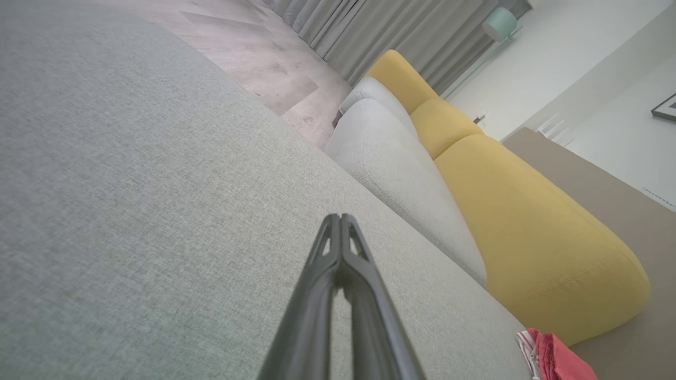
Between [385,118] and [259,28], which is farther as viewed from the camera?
[259,28]

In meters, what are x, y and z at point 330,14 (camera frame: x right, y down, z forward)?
(-0.076, -2.248, 3.060)

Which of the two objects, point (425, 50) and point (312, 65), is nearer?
point (312, 65)

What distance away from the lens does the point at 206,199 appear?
18.2 centimetres

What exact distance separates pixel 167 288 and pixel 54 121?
4.90 inches

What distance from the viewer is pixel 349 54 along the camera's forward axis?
326.7 centimetres

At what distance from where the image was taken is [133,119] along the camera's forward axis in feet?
0.61

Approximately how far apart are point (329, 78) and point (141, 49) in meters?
2.75

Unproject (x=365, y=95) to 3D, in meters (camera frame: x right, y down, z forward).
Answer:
(0.184, -0.679, 1.661)

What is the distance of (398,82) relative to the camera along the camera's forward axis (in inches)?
101.85

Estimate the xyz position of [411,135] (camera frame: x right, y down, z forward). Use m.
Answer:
(0.405, -0.357, 1.412)

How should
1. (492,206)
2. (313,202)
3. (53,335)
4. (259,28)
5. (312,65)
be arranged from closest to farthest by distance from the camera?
(53,335) → (313,202) → (492,206) → (259,28) → (312,65)

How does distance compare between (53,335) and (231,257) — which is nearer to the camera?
(53,335)

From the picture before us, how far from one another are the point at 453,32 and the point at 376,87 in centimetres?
190.0

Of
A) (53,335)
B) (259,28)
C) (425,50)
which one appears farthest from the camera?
(425,50)

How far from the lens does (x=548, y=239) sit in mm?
752

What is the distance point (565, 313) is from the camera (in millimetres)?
690

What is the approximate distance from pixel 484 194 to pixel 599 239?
456 millimetres

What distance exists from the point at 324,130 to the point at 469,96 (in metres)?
1.88

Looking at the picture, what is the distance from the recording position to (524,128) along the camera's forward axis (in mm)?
1669

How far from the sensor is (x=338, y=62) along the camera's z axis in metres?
3.32

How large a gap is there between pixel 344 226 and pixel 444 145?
1777 millimetres

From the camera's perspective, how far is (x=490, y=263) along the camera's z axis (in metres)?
0.84
